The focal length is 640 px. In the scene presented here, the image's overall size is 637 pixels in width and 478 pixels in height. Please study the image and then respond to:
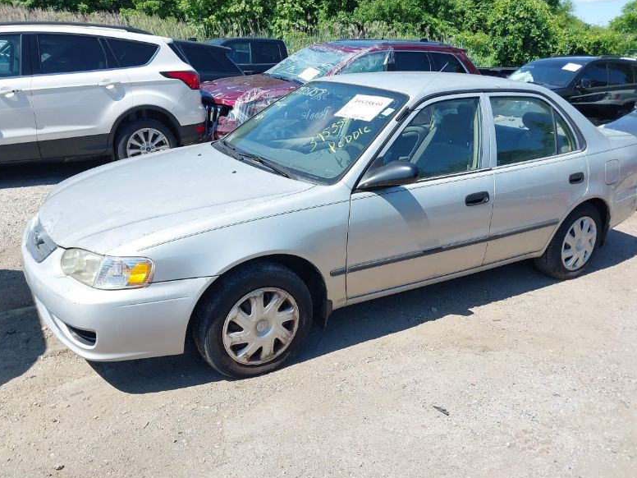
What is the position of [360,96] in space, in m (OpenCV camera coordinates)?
(0.30, -1.01, 4.56)

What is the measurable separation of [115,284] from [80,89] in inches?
182

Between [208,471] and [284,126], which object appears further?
[284,126]

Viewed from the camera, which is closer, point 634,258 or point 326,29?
point 634,258

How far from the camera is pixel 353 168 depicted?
401 cm

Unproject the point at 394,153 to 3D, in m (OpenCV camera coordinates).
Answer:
(0.50, -0.56, 4.18)

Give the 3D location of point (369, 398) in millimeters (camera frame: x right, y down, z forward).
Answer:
(295, 917, 3669)

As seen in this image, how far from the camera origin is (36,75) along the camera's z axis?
7.08 metres

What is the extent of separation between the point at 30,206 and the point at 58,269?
3.48 meters

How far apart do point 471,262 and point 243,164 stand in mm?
1786

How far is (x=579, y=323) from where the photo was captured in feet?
15.5

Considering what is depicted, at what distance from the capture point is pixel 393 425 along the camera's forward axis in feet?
11.3

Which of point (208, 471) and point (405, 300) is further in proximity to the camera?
point (405, 300)

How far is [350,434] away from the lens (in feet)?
11.0

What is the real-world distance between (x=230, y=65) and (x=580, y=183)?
7.45 metres

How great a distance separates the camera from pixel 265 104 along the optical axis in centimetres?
791

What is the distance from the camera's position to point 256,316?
12.1ft

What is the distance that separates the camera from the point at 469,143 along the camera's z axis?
459 cm

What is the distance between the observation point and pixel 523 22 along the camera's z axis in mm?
19916

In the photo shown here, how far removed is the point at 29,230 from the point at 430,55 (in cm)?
713

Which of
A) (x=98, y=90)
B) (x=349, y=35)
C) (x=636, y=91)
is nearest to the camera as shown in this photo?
(x=98, y=90)

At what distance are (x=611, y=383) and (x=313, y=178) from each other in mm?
2254

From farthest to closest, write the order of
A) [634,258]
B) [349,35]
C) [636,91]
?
[349,35] > [636,91] > [634,258]
